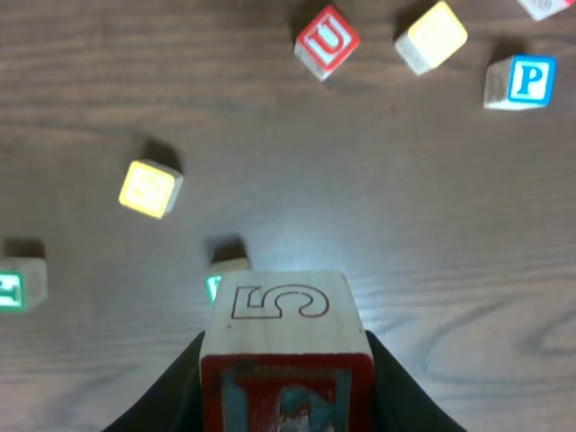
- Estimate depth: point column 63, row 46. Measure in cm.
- 26.7 centimeters.
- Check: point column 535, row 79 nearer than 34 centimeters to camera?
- Yes.
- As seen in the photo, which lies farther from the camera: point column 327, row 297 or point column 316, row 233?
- Point column 316, row 233.
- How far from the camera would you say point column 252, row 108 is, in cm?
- 28.0 centimeters.
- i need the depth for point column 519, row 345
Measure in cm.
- 32.2 centimeters.
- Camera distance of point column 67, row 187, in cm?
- 28.4 centimeters.
